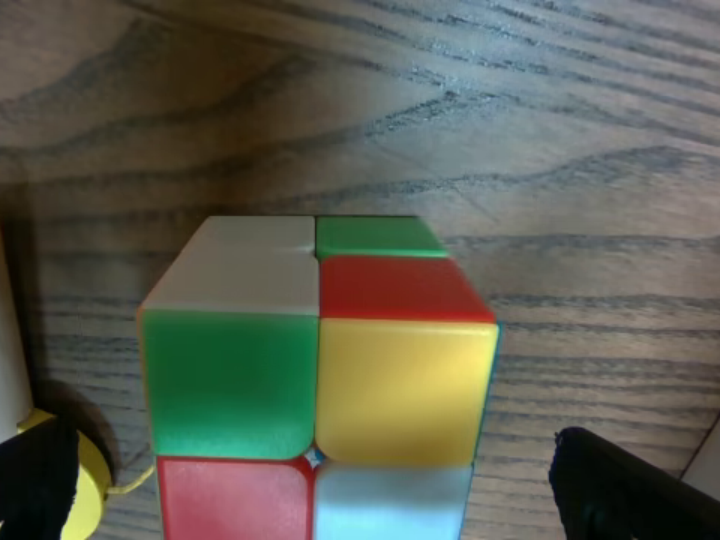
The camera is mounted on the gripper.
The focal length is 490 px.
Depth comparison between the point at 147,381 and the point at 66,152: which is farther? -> the point at 66,152
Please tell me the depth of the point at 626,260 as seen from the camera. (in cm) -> about 12.0 centimetres
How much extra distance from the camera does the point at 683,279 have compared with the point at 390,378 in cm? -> about 5.5 centimetres
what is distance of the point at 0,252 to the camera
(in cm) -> about 9.8 centimetres
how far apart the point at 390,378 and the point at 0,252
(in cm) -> about 8.9 centimetres
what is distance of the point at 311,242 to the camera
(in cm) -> about 9.2 centimetres
